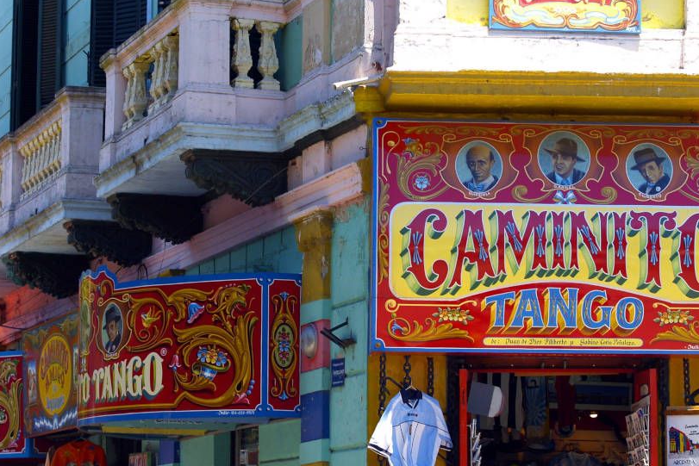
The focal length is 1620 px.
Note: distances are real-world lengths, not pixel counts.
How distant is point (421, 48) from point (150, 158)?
9.43 feet

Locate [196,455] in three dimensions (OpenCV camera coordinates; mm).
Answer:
(-1352, 1970, 14386)

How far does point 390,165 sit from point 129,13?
5275 millimetres

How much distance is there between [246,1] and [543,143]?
2.84 m

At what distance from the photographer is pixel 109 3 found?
15.7 m

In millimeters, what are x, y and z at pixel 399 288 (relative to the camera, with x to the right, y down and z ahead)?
(337, 372, 10935)

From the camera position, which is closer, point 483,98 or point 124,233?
point 483,98

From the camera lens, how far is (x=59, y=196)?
48.6 ft

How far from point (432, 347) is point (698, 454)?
6.18 feet

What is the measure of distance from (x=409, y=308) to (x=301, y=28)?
2772 mm

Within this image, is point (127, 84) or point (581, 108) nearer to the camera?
point (581, 108)

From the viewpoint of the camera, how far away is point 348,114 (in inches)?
457

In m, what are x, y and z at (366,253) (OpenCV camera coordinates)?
(0.12, 0.15, 11.42)

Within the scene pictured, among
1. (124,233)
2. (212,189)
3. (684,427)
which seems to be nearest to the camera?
(684,427)

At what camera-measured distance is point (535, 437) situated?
44.2 feet

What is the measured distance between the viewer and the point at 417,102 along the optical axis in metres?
11.0

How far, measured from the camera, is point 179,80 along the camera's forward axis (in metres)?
12.5

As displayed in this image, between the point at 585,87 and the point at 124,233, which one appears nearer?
the point at 585,87

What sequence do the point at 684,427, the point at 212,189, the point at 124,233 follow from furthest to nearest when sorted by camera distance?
the point at 124,233 → the point at 212,189 → the point at 684,427

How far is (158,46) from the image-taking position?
42.7 ft

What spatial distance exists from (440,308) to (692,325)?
1.68 meters

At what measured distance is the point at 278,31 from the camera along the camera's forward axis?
42.4 ft

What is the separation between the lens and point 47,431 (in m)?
15.7
